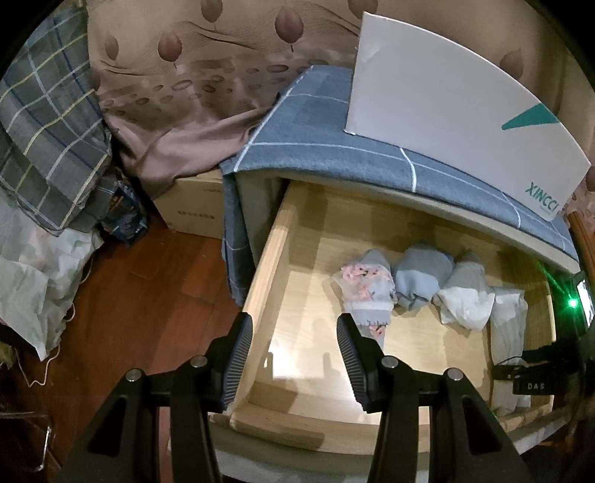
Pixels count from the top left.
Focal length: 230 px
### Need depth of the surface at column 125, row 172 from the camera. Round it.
55 cm.

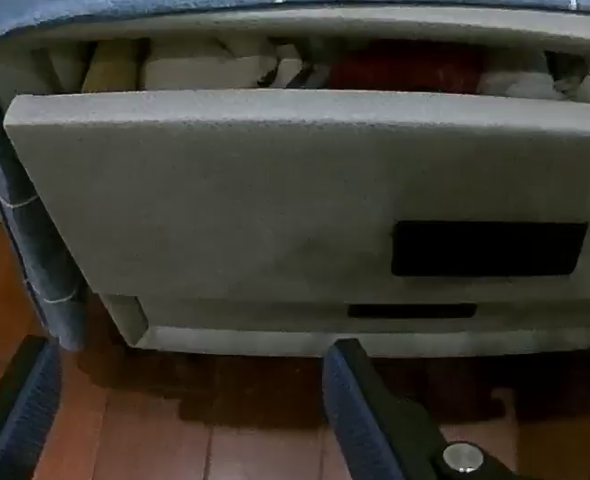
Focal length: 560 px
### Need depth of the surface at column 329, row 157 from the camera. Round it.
22 cm.

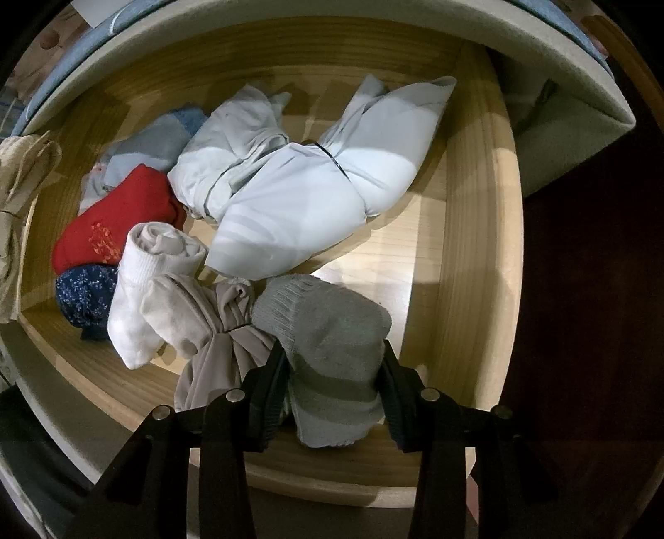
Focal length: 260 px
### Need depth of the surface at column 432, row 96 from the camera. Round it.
11 cm.

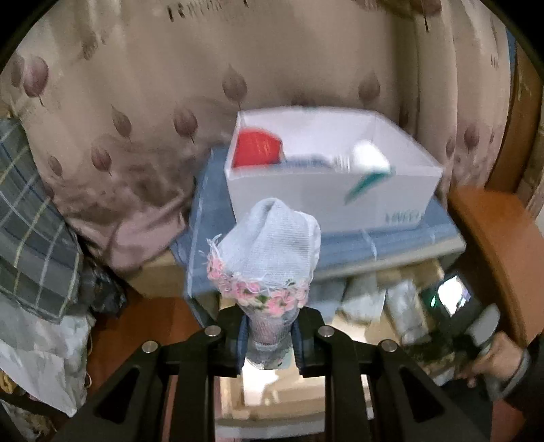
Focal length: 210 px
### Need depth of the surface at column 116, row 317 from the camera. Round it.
66 cm.

